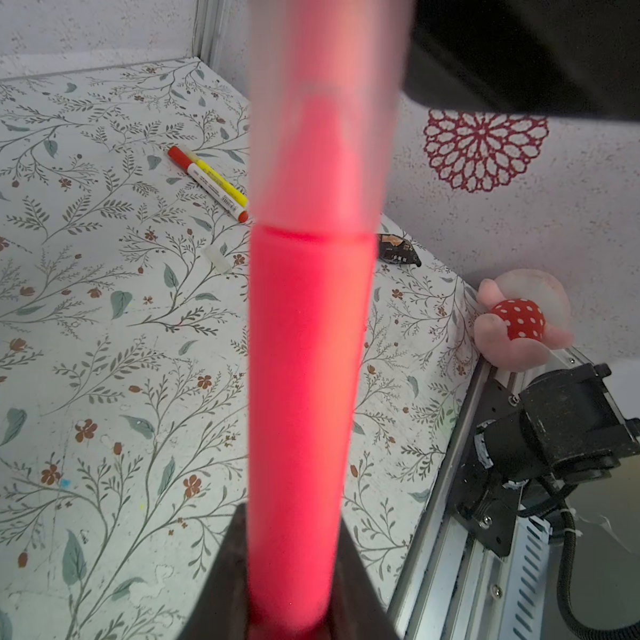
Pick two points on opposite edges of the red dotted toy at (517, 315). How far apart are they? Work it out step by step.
Actual size ≈ 5.8 cm
Opposite edges: (516, 338), (518, 298)
Apparent size = √((518 − 516)² + (338 − 298)²) = 40 px
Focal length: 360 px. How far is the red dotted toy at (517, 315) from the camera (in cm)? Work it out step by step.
Distance from the camera = focal length × actual size / apparent size = 360 × 5.8 / 40 = 52.2 cm
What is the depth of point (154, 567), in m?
0.261
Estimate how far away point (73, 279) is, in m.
0.357
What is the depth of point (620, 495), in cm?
46.1
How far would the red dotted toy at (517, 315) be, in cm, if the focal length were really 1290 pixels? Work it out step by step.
Distance from the camera = focal length × actual size / apparent size = 1290 × 5.8 / 40 = 187.1 cm
